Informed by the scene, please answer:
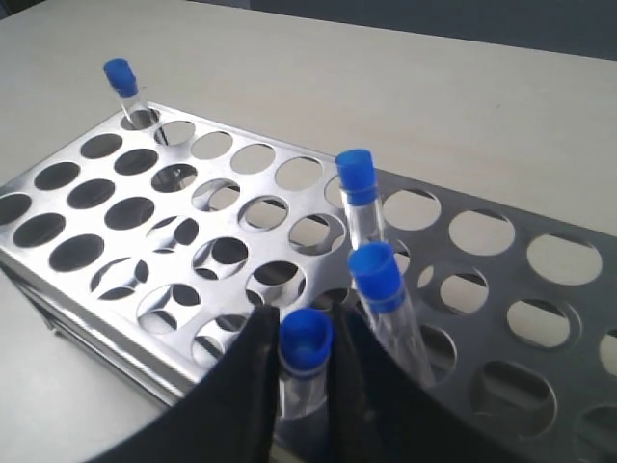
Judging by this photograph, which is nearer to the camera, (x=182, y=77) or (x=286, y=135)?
(x=286, y=135)

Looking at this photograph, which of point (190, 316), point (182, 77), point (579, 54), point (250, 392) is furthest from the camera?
point (579, 54)

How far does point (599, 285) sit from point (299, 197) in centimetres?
10.7

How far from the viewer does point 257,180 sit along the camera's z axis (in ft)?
0.674

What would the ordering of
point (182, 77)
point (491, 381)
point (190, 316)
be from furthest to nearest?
point (182, 77)
point (190, 316)
point (491, 381)

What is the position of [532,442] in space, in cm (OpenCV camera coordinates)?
(5.5, 5.6, 11.7)

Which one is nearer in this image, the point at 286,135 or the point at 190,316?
the point at 190,316

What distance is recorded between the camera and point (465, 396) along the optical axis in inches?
4.97

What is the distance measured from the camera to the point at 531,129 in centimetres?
34.4

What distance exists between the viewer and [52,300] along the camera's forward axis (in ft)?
0.692

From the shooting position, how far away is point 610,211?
0.912ft

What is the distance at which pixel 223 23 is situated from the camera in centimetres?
58.0

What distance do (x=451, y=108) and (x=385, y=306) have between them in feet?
0.971

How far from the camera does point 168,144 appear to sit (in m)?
0.253

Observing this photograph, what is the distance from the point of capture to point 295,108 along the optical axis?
0.412 m

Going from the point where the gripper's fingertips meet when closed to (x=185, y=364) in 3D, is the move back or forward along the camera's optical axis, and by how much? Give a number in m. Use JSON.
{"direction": "forward", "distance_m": 0.025}

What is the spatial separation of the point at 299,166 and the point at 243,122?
113 millimetres

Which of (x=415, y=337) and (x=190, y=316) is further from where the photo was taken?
(x=190, y=316)

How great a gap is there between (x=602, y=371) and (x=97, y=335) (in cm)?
17.7

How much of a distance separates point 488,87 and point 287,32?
0.796 feet

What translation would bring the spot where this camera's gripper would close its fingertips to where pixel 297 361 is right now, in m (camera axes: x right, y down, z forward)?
(-0.002, 0.000, -0.018)

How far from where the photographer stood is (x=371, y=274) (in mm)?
112

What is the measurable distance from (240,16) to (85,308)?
502mm

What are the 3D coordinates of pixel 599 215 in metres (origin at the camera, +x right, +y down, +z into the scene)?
(0.169, 0.002, 0.277)

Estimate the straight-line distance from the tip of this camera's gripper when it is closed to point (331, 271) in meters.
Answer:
0.046

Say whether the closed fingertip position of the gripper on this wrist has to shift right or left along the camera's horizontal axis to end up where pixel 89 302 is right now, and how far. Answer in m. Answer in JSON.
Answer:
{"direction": "left", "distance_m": 0.076}

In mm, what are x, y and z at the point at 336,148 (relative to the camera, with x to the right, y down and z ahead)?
(23, -48, 362)
